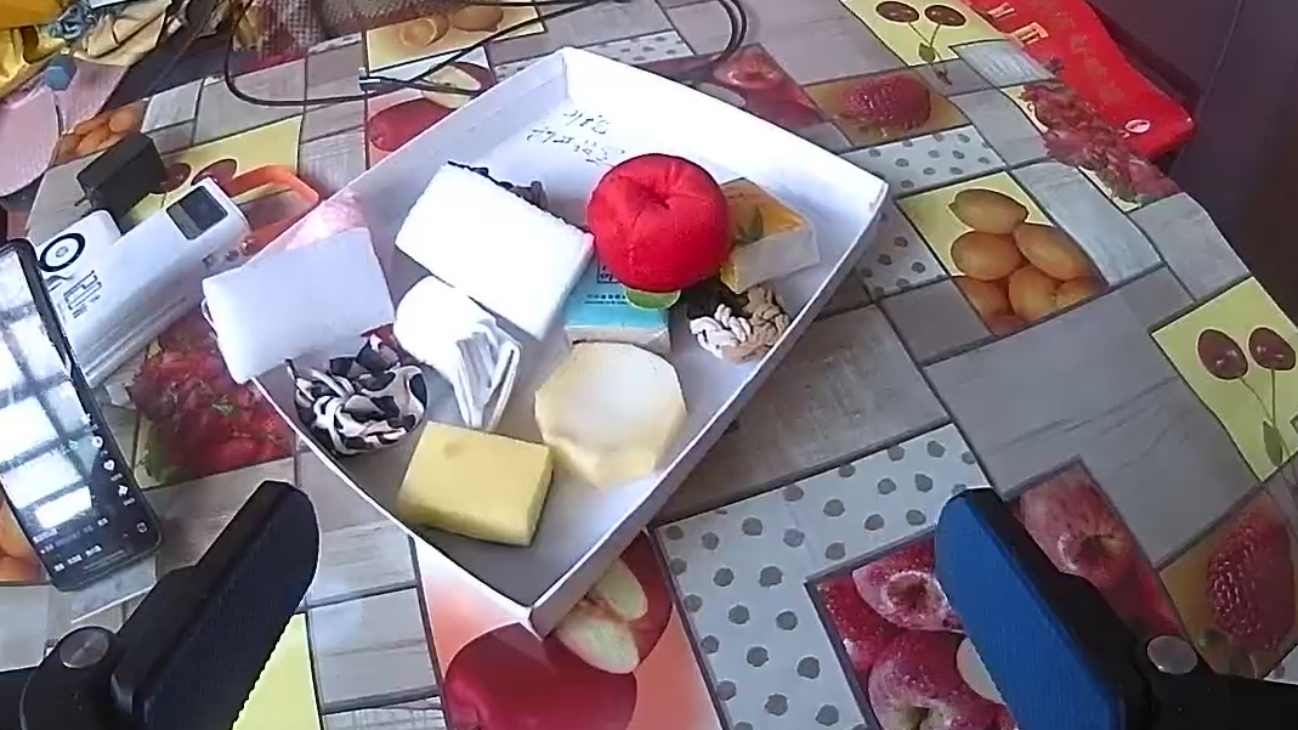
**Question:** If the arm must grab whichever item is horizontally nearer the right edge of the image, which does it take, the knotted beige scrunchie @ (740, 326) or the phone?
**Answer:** The knotted beige scrunchie

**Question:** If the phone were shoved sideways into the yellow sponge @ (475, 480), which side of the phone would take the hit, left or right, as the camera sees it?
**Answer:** Right

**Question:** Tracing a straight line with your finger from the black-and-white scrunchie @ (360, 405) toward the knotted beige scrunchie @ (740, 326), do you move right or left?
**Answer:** Right

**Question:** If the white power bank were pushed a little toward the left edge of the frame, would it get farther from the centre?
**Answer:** Yes

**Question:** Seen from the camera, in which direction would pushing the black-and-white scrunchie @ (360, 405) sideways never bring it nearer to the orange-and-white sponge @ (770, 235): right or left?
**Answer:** Left

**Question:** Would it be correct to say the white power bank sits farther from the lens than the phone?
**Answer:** Yes

